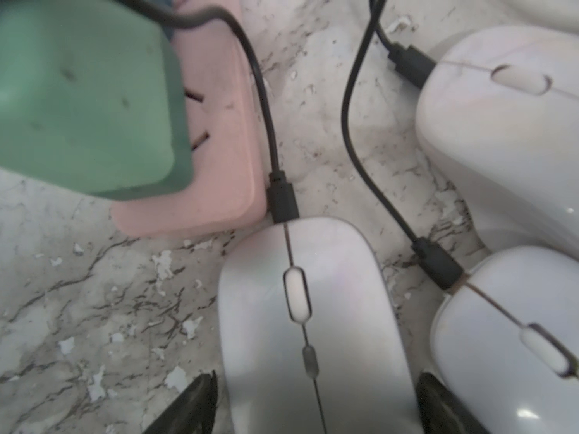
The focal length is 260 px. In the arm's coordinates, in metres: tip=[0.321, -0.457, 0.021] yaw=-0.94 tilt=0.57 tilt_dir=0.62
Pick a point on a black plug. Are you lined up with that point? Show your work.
Black plug: pixel (283, 199)
Going straight down, the gripper lands at: (310, 384)
Gap right in the picture ≈ -0.010 m
Gap up in the picture ≈ 0.063 m
Picture right, in the arm's axes = (cos(yaw), sin(yaw)) = (cos(-0.94), sin(-0.94)) = (0.590, -0.808)
Picture up, in the arm's axes = (-sin(yaw), cos(yaw)) = (0.808, 0.590)
Move = gap right · picture right + gap up · picture up = -0.010 · (0.590, -0.808) + 0.063 · (0.808, 0.590) = (0.045, 0.045) m
Target = tip + move = (0.321, -0.457) + (0.045, 0.045) = (0.366, -0.412) m
Distance to move = √(0.045² + 0.045²) = 0.064 m
Lined up (within 0.02 m)? 0.064 ≥ 0.02, so no
